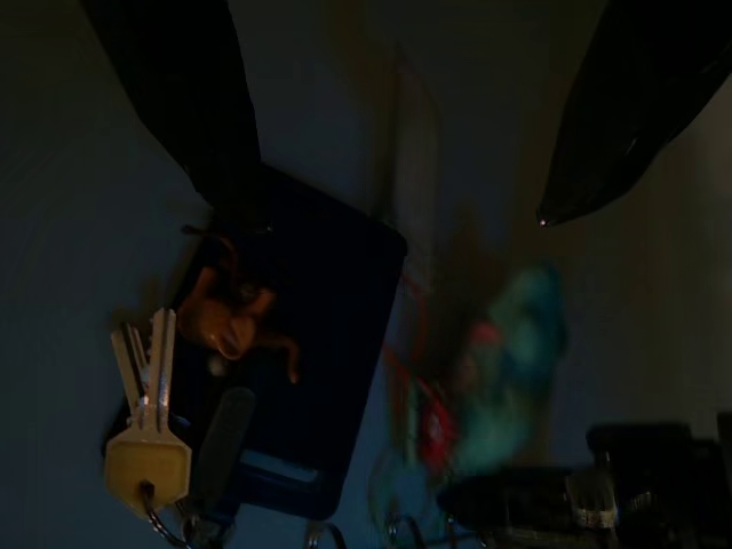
the spot at (144, 416) depth value (centimetres): 16
depth order the spot at (137, 440) vs the spot at (571, 114) - farther: spot at (137, 440)
closest to lens, the spot at (582, 483) or the spot at (142, 382): spot at (582, 483)
